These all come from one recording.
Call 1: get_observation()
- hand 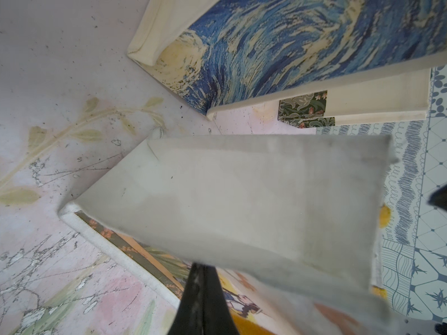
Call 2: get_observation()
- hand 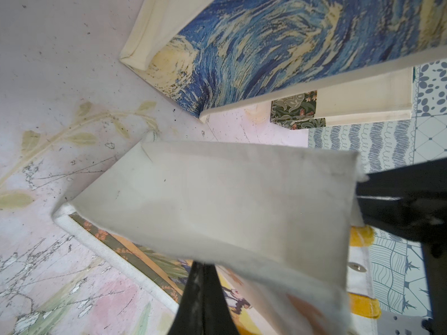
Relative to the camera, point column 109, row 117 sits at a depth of 8 in.
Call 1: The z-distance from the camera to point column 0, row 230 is 6 in.
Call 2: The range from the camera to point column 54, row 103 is 7 in.
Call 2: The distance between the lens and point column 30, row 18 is 6 in.
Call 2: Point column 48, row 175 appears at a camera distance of 7 in.
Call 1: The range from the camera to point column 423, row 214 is 24 in.
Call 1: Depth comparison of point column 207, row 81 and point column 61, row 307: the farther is point column 207, row 81.
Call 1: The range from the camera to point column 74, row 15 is 7 in.
